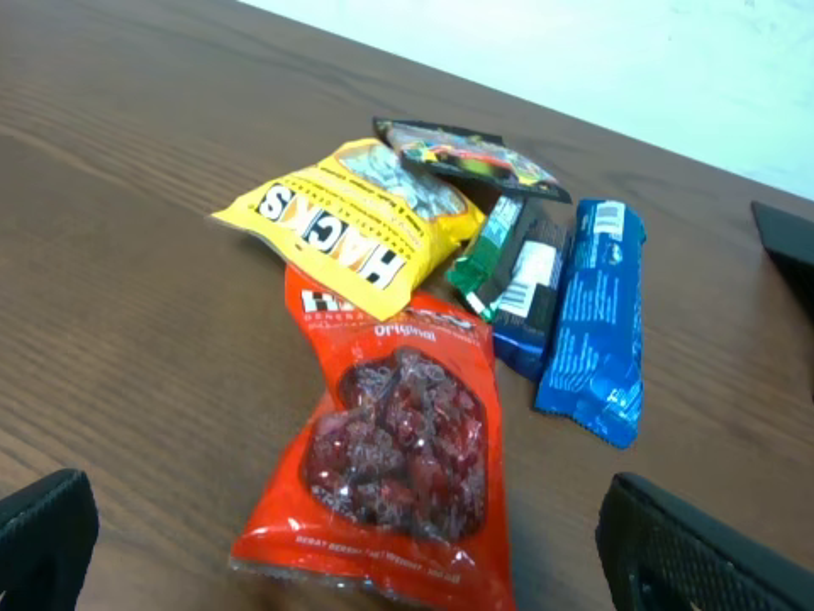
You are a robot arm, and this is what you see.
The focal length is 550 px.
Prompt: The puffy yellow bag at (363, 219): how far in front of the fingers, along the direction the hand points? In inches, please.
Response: I'd say 8.2 inches.

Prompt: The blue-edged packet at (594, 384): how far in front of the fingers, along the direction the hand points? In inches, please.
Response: I'd say 6.2 inches.

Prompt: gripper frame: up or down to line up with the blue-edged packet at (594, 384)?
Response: Move the gripper down.

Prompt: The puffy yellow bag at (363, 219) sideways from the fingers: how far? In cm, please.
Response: It comes to 1.1 centimetres right.

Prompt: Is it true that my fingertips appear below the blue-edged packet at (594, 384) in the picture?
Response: Yes.

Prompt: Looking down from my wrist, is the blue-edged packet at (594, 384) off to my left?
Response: No.

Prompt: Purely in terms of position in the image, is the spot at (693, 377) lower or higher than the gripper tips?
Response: In the image, the spot at (693, 377) appears higher than the gripper tips.

